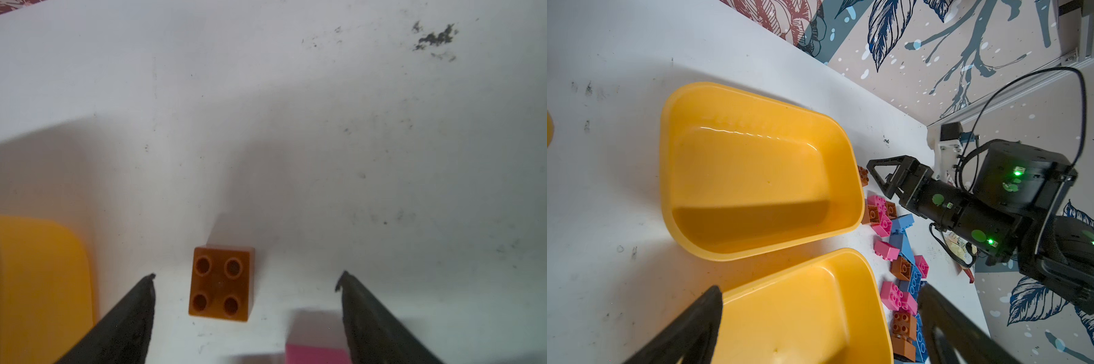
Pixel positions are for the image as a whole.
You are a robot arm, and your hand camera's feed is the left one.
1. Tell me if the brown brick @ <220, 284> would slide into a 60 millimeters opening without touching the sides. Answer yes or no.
yes
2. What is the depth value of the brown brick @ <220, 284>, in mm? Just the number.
120
